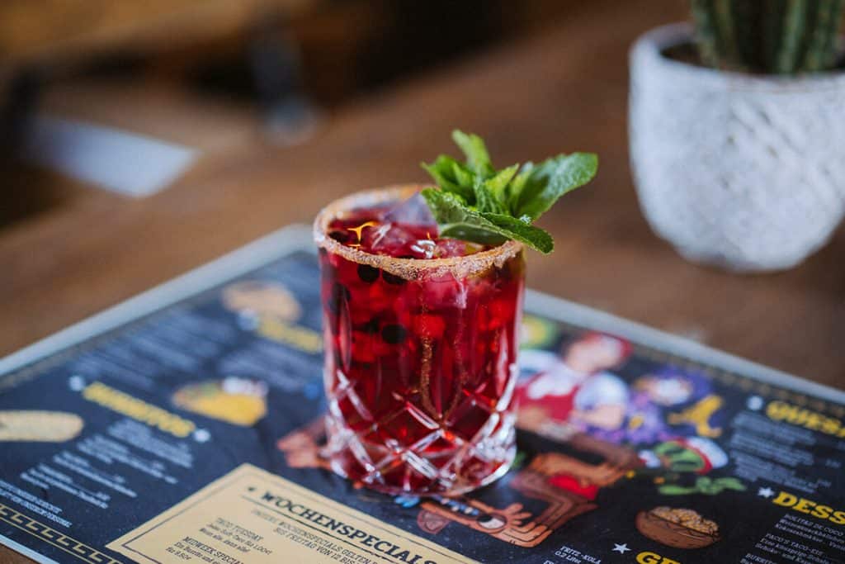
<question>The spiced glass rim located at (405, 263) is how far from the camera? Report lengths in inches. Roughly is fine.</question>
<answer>about 22 in</answer>
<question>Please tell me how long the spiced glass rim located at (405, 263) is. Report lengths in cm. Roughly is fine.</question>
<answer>about 7 cm</answer>
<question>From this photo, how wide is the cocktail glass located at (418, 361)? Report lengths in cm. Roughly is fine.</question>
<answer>about 8 cm</answer>
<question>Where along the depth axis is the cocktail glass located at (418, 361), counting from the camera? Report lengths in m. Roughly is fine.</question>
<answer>about 0.58 m</answer>
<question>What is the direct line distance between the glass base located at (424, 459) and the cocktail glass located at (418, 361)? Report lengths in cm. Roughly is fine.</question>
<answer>about 4 cm</answer>
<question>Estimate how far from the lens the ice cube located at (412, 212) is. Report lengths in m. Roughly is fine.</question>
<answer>about 0.62 m</answer>
